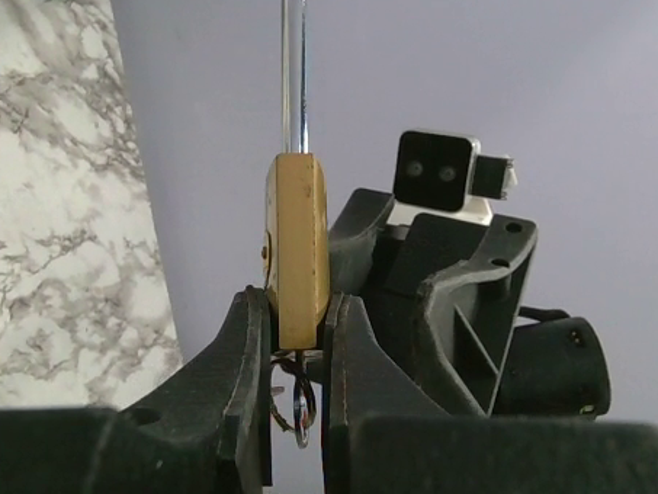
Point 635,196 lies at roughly 69.9 centimetres from the camera.
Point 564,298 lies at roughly 72.3 centimetres from the camera.
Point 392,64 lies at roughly 72.9 centimetres from the camera.
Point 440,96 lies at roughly 72.4 centimetres from the camera.
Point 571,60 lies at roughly 69.7 centimetres from the camera.
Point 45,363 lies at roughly 48.1 centimetres from the camera.
